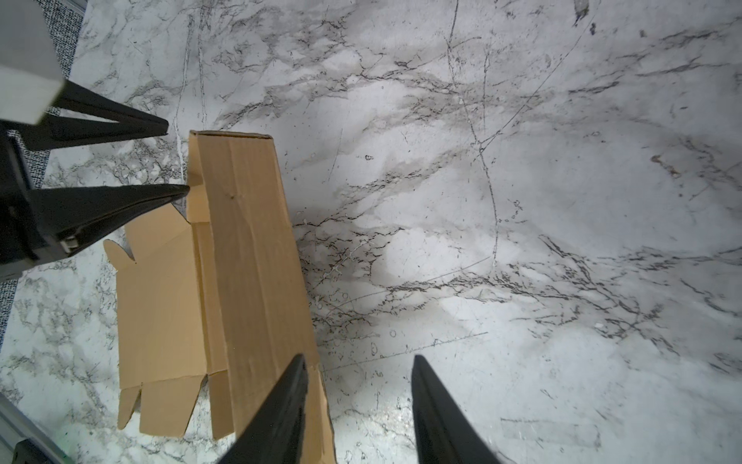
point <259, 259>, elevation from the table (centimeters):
10.6
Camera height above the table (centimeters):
23.4
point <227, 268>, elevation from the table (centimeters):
11.9
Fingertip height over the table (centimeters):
13.8
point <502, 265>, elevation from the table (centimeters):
0.0
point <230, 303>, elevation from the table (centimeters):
12.1
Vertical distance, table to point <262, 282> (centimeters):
10.6
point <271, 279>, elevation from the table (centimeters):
10.2
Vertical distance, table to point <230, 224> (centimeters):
11.8
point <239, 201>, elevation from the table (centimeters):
11.4
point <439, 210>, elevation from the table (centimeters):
0.0
